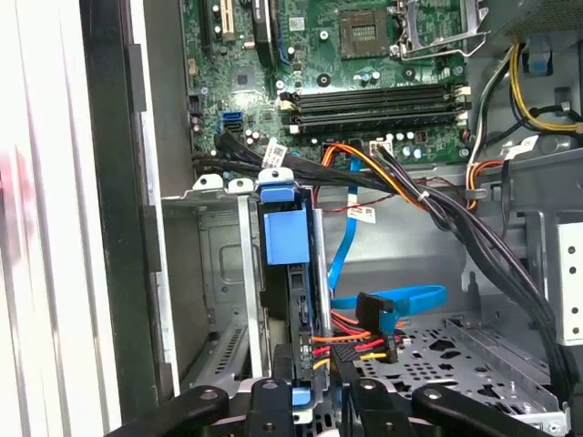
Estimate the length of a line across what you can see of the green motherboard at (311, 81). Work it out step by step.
Physical size ≈ 24.4 cm
Opposite edges: (188, 81), (465, 81)
Apparent size = 465 - 188 = 277 px
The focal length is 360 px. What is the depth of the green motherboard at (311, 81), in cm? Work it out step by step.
Depth = focal length · physical size / apparent size = 360 · 24.4 / 277 = 31.7 cm
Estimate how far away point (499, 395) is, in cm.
21.1
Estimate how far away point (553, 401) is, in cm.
19.0
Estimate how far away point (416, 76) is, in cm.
31.7
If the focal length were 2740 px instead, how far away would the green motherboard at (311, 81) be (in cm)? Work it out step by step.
Depth = focal length · physical size / apparent size = 2740 · 24.4 / 277 = 241.4 cm
